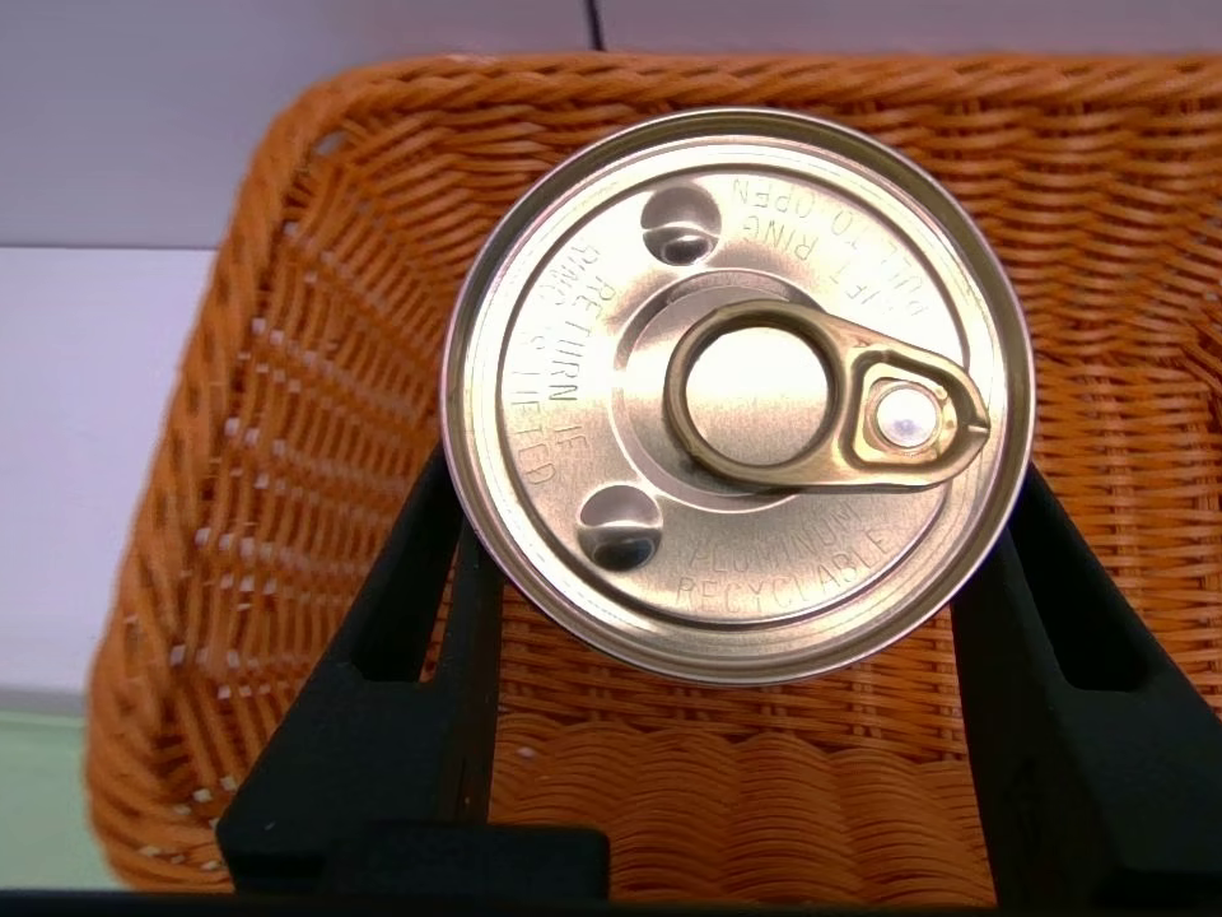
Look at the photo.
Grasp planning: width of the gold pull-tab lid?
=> 1.9 cm
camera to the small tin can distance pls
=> 9.4 cm
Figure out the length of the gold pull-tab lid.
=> 3.5 cm
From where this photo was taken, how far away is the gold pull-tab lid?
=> 9.3 cm
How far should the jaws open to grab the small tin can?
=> 6.9 cm
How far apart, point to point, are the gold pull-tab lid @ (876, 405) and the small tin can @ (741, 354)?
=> 1.6 cm
